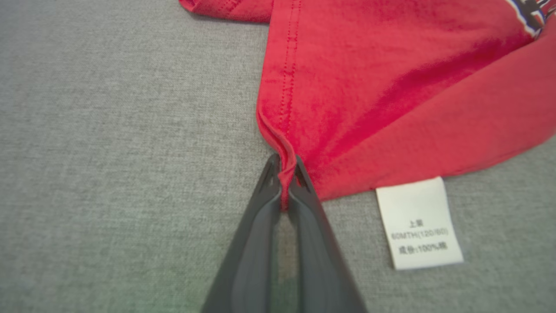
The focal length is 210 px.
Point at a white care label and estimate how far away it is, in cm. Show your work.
Pixel: (412, 202)
Edges: (408, 183), (430, 267)
Span in the image = sqrt((430 - 408)^2 + (267 - 183)^2) = 87 px
Physical span ≈ 3.4 cm
Depth = focal length * physical span / span in the image = 210 * 3.4 / 87 = 8.2 cm
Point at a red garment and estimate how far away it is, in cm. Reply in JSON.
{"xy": [408, 98], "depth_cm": 12.0}
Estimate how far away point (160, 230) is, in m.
0.08
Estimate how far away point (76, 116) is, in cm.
10.2
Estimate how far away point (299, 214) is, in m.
0.07
